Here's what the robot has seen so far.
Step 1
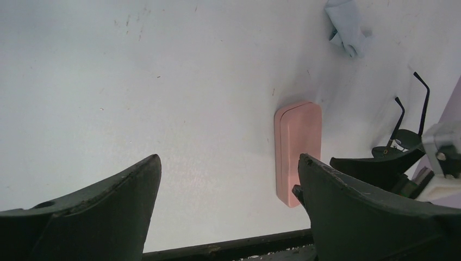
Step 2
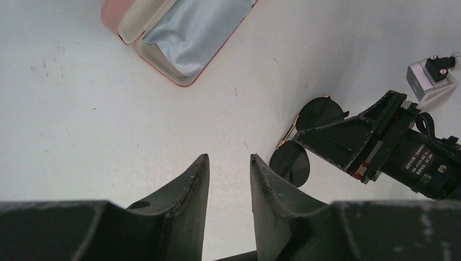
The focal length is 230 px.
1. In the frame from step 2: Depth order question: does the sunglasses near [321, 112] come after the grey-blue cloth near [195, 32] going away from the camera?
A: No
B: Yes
B
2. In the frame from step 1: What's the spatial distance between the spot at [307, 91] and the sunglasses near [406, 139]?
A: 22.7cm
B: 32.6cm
B
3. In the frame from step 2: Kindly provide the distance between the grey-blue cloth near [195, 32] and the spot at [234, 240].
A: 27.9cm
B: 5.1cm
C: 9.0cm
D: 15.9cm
A
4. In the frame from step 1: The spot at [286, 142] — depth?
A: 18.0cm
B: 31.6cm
B
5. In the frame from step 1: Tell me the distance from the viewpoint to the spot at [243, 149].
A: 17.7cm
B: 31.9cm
B
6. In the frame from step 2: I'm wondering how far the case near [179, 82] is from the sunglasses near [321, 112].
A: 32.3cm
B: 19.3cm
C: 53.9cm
B
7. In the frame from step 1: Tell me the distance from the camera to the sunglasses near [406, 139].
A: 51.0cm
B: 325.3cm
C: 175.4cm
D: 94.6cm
A
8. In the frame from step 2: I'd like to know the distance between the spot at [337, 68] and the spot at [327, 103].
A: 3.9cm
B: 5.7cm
B
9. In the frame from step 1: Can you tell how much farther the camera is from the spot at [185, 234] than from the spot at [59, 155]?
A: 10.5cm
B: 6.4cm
A
